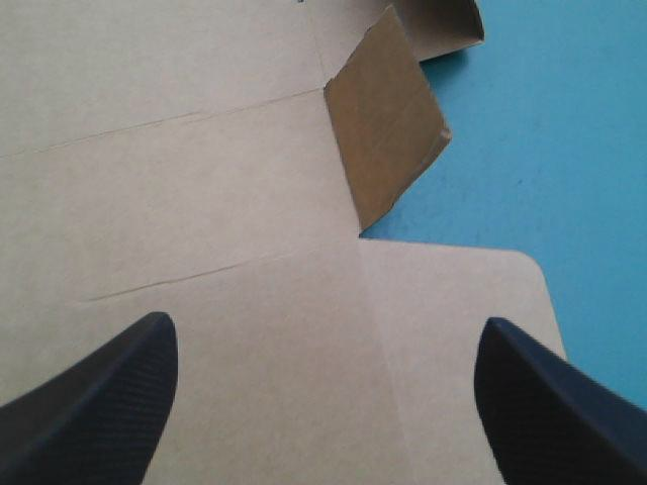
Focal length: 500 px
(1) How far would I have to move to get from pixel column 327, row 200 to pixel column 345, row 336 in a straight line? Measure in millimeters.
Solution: Estimated: 82 millimeters.
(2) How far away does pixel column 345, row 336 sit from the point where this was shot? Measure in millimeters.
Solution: It's roughly 290 millimeters from the lens.
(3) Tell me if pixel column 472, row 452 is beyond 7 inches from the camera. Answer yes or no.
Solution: yes
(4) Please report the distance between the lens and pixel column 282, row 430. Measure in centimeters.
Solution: Around 27.9 centimeters.
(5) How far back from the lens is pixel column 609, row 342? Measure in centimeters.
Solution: I'd say 29.5 centimeters.
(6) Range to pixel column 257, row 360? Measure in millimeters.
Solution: Approximately 286 millimeters.
